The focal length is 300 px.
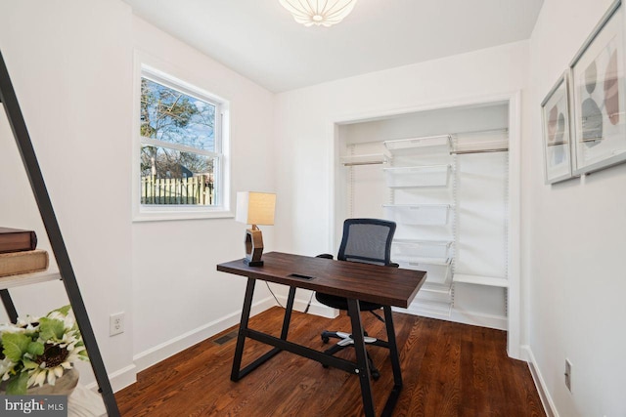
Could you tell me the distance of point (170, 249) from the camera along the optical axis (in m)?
2.30

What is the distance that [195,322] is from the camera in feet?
8.18

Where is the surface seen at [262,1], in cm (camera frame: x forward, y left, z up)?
(190, 32, 132)

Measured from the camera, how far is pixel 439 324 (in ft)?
9.60

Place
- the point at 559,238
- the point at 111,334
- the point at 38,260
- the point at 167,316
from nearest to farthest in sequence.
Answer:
the point at 38,260 < the point at 559,238 < the point at 111,334 < the point at 167,316

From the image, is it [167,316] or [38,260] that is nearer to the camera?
[38,260]

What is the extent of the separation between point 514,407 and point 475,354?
0.63 metres

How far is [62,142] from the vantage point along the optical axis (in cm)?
164

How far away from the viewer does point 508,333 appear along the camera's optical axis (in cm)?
234

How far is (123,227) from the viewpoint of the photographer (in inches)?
75.9

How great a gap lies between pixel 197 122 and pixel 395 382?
257cm

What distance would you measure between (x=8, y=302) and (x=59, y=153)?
91 centimetres

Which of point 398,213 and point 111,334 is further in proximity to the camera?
point 398,213

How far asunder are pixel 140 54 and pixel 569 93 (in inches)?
101

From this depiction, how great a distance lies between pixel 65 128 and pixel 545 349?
3078 millimetres

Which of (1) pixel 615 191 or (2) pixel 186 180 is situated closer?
(1) pixel 615 191

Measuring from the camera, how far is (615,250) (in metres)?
1.00

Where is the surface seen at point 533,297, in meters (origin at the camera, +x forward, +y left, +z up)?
(2.14, -1.59, -0.64)

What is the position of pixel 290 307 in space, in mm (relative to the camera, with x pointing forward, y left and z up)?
(2354, 175, -784)

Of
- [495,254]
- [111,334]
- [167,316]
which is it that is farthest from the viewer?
[495,254]

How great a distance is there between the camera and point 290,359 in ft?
7.36

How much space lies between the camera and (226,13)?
2.02 m

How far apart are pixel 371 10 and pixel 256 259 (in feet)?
6.00
